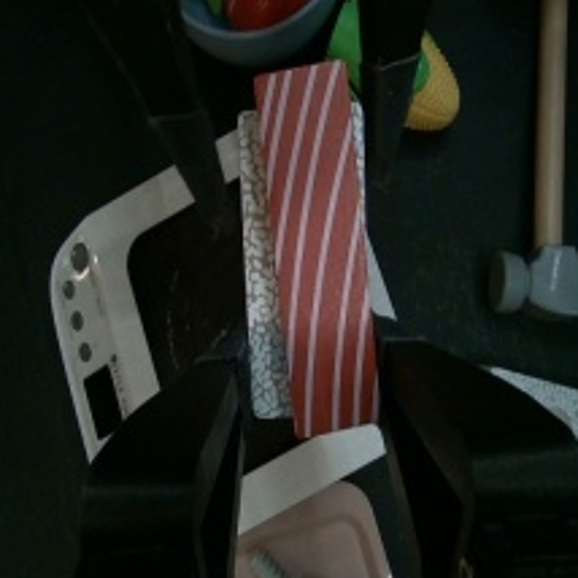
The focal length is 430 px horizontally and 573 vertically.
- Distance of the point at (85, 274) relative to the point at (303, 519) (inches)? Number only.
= 6.2
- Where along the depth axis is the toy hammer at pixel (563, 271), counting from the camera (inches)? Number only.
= 8.8
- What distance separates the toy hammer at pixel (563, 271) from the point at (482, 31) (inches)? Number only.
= 4.8
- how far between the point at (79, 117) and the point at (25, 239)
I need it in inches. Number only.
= 2.6
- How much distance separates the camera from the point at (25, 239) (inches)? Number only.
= 10.2
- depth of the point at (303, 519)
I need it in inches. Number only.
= 9.3
